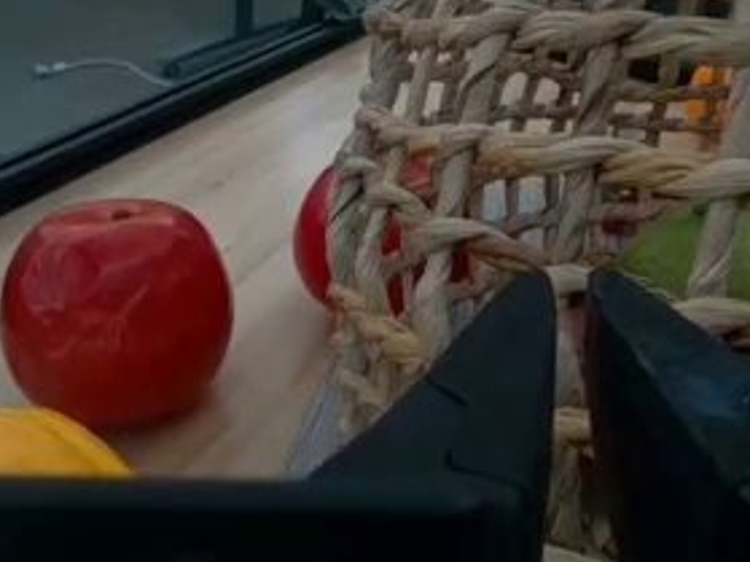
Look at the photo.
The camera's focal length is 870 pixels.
Would a small pan to the left move the red apple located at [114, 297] closer to the edge of the picture?
no
If you faced the camera, which of your ears, right or left, would be nearer to the red apple?
right
